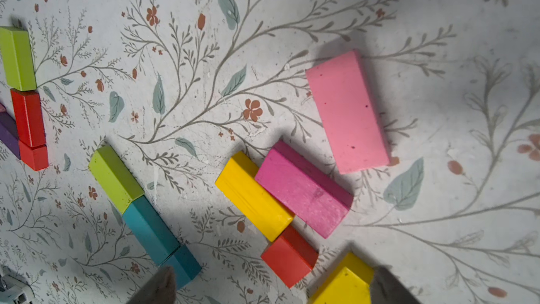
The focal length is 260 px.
1. Sideways distance, fingertips to the long teal block at x=146, y=225? Reply in plain English.
For the long teal block at x=146, y=225: 12.5 centimeters to the left.
2. Is the big yellow block at x=262, y=209 located at the right of the gripper, in this picture? Write 1 for yes and 0 for no.
0
3. Is the separation between the square red block at x=291, y=255 and the tool tip below 20 centimeters? Write 1 for yes and 0 for no.
1
4. How much farther forward along the approach axis is the big yellow block at x=262, y=209 than the fingertips? Answer in a sentence.
The big yellow block at x=262, y=209 is 7.9 centimeters ahead.
